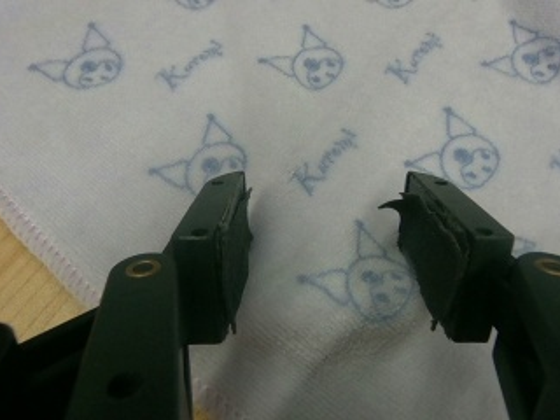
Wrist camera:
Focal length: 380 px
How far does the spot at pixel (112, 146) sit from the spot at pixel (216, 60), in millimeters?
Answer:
approx 49 mm
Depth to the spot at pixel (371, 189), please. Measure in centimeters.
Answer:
The depth is 11.3 cm.
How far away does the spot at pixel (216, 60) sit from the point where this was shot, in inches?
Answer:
5.5 in from the camera.
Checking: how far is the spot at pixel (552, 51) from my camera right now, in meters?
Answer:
Looks like 0.149 m.
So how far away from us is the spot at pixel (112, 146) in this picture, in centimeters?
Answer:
It's about 11.9 cm away.
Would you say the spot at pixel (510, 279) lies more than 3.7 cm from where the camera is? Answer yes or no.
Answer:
yes
